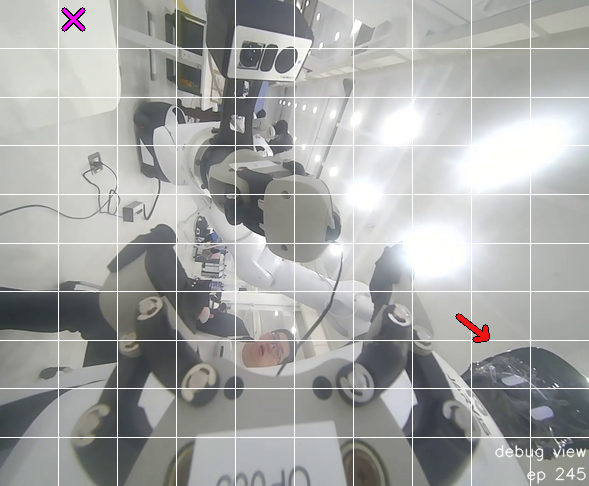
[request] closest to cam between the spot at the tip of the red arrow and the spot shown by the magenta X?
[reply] the spot shown by the magenta X
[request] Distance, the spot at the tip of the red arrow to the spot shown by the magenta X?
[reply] 560.7 centimetres
